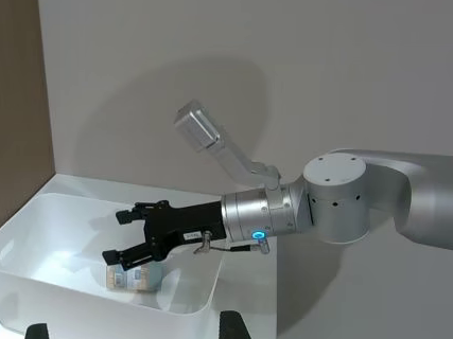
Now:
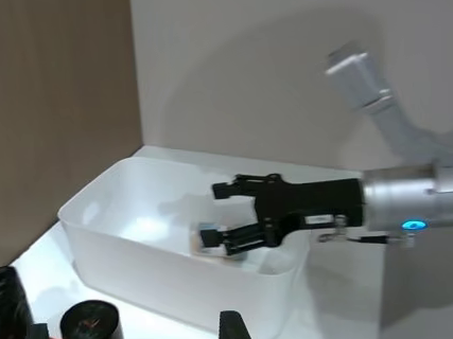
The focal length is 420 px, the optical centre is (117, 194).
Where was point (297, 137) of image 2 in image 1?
[200, 168]
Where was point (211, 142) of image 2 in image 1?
[122, 171]
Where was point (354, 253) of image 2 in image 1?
[253, 278]
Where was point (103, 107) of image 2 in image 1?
[16, 138]
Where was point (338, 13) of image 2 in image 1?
[233, 60]
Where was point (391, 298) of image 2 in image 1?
[281, 308]
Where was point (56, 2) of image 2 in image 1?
out of view
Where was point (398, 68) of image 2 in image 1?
[282, 111]
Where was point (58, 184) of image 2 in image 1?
out of view
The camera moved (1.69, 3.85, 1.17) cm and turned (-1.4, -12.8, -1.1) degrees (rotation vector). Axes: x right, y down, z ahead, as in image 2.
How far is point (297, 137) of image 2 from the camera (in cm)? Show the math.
In image 1: (200, 168)
Lens distortion: small
Corrected for the turn = (200, 168) rotated by (1.4, 12.8, 1.1) degrees = (305, 158)
Shift in y = 158 - 137 = 21 px
Pixels from centre = 158 - 194 = -36 px
Depth = (focal length * move down - pixels from centre * move ahead) / shift = (420 * 3.85 - (-36) * 1.17) / 21 = (1617 - (-42.12)) / 21 = 1659.12 / 21 = 79.0 cm
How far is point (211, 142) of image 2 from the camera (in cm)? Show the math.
In image 1: (122, 171)
Lens distortion: small
Corrected for the turn = (122, 171) rotated by (1.4, 12.8, 1.1) degrees = (218, 161)
Shift in y = 161 - 142 = 19 px
Pixels from centre = 161 - 194 = -33 px
Depth = (focal length * move down - pixels from centre * move ahead) / shift = (420 * 3.85 - (-33) * 1.17) / 19 = (1617 - (-38.61)) / 19 = 1655.61 / 19 = 87.1 cm
